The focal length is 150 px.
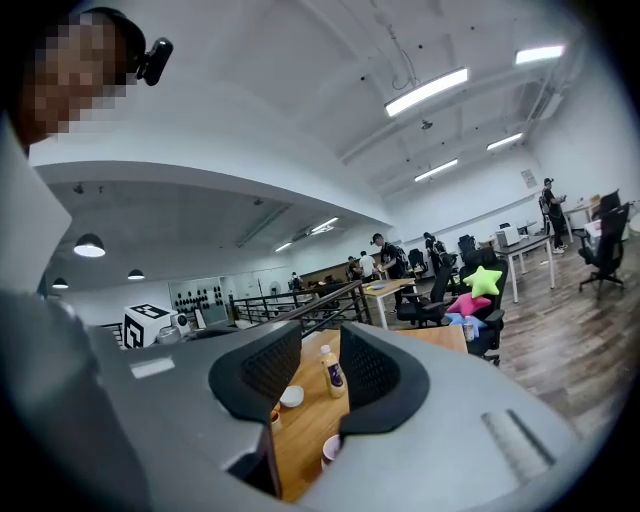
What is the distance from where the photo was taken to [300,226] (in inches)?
251.36

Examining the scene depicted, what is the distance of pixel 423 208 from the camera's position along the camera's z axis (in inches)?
180.95

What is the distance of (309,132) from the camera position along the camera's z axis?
92.63 inches

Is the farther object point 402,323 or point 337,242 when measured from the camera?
point 337,242

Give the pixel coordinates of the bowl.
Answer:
(291, 397)

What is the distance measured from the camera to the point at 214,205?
11.579 ft

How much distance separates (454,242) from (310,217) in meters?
5.248

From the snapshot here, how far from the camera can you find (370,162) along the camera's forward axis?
3499mm

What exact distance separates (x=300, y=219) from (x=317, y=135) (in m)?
3.508

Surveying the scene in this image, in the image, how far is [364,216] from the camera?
3.161 meters

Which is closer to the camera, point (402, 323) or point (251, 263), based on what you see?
point (402, 323)

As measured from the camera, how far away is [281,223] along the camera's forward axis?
5.654m

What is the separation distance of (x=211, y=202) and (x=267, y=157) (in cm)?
297.2

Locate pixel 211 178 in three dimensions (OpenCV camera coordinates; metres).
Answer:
(-0.883, -0.592, 1.015)

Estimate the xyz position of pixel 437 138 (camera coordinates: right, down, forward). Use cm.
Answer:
(299.0, -286.0, 273.4)

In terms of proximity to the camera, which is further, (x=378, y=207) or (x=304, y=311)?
(x=378, y=207)

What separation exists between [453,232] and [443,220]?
1.722 ft

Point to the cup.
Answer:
[329, 451]

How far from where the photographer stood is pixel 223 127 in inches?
42.72
